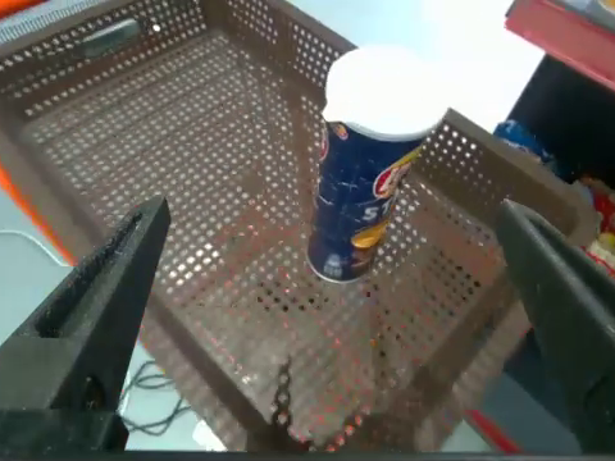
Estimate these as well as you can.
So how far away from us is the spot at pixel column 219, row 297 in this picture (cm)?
39.3 centimetres

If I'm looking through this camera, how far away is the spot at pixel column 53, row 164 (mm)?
450 millimetres

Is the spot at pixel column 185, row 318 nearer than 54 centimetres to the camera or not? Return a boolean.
True

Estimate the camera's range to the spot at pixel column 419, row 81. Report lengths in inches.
9.7 inches

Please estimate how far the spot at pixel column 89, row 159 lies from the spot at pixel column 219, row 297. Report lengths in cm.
22.4 centimetres

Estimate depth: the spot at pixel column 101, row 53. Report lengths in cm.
49.2 centimetres

